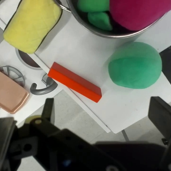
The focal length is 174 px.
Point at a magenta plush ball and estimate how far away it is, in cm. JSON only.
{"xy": [140, 14], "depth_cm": 17.4}
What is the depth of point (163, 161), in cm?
7.3
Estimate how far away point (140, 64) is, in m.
0.212
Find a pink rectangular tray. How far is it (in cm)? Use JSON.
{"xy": [1, 87], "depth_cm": 71.9}
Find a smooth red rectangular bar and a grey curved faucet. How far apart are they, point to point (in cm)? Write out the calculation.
Smooth red rectangular bar: at (74, 82), depth ≈ 26.2 cm
Grey curved faucet: at (45, 91), depth ≈ 55.8 cm
Difference in the image plane ≈ 9.1 cm
Depth difference = 55.8 − 26.2 = 29.6 cm
Total distance = √(difference in the image plane² + depth difference²) = √(9.1² + 29.6²) = 31.0 cm
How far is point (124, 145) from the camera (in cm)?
9.5
